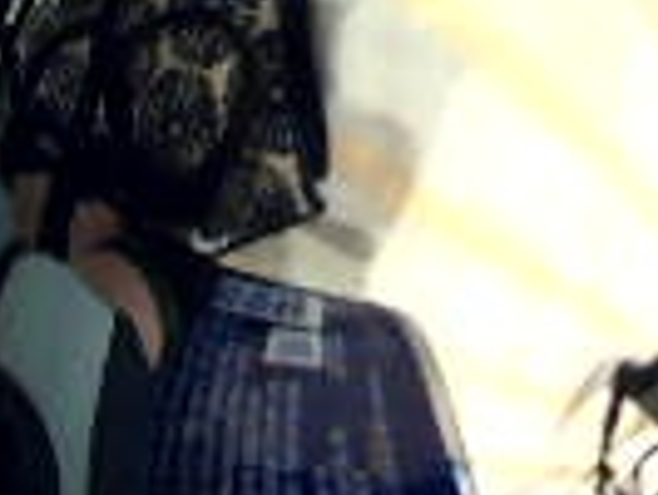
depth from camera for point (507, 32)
11.5 cm.
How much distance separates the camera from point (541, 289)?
15.7 cm.
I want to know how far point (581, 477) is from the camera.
22.2 cm.
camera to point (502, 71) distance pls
12.2 cm.
